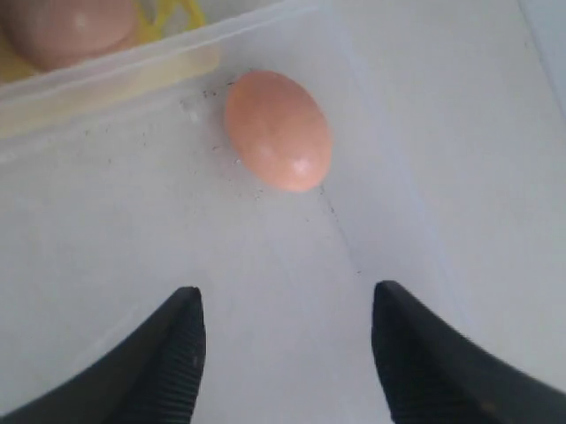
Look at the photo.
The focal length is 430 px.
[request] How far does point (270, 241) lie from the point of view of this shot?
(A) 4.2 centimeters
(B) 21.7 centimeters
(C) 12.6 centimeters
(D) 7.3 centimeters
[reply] B
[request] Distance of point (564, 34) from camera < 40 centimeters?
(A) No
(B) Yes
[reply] B
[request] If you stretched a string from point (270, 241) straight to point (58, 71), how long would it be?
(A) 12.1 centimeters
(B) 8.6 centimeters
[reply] A
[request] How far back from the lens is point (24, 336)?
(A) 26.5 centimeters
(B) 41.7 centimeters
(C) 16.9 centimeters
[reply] C
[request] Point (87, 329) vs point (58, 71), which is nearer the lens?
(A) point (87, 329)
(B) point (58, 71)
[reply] B
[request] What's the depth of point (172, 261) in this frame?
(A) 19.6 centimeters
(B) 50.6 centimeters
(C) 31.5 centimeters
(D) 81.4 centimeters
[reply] A
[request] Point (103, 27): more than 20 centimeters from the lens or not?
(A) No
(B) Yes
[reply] A
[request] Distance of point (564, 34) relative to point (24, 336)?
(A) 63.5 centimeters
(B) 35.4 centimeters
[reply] B
